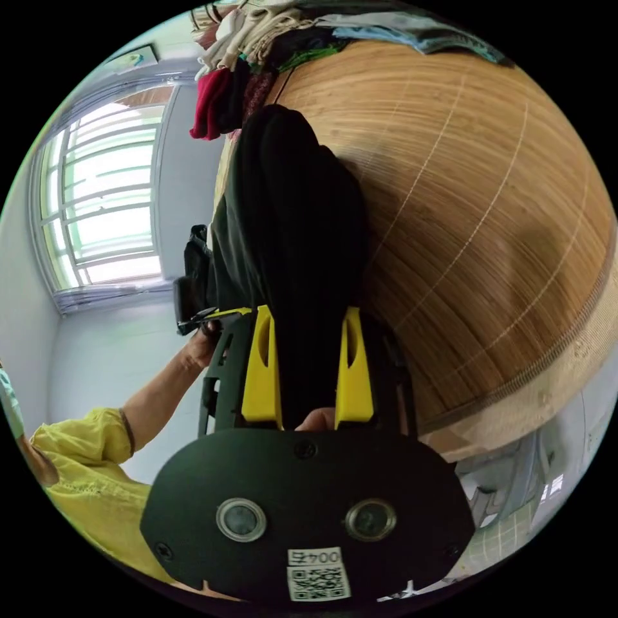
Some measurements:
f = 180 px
Which sits closer to the camera, the surface at (420, 255) or the surface at (380, 299), in this frame? the surface at (420, 255)
Depth estimate for the surface at (441, 239), please. (in millimeters) Say it as you would aloud. one hundred millimetres
I'm trying to tell which is farther from the camera, the surface at (440, 264) or the surface at (190, 215). the surface at (190, 215)
